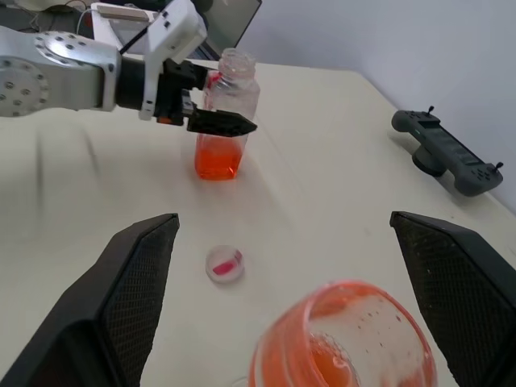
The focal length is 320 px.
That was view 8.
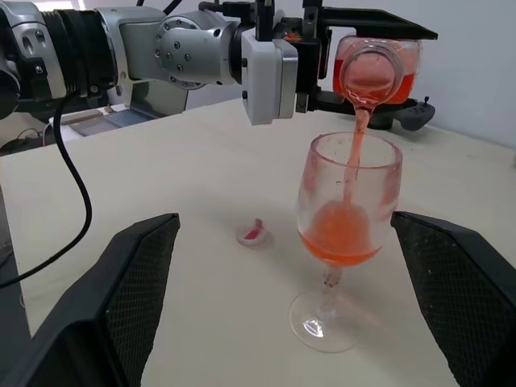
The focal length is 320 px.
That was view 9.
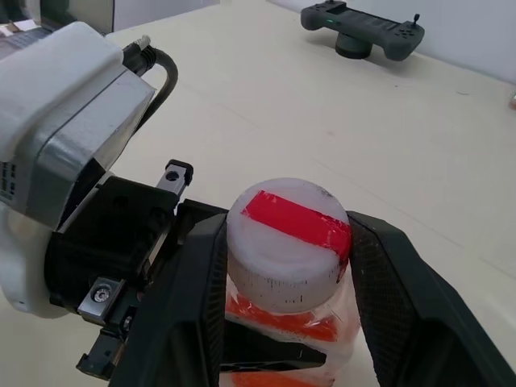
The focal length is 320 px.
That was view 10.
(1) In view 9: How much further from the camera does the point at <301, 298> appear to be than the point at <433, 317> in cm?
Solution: 23.1
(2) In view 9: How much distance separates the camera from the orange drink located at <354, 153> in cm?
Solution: 20.9
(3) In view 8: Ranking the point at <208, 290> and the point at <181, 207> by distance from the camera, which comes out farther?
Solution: point at <181, 207>
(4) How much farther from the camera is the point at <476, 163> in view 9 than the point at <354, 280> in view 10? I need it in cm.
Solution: 46.7
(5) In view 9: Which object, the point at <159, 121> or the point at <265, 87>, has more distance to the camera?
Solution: point at <159, 121>
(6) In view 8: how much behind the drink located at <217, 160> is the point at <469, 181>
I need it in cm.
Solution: 9.8
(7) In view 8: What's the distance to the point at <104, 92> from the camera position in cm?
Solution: 30.2
